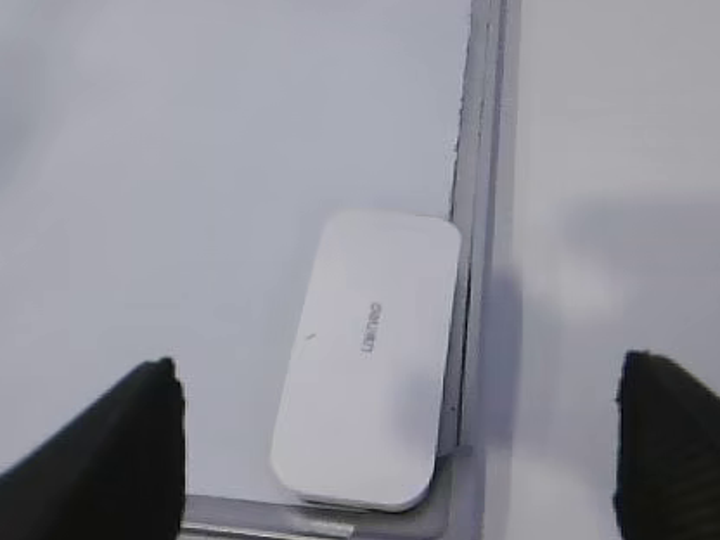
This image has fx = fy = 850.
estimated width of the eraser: 2.4 in.
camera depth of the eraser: 13.1 in.
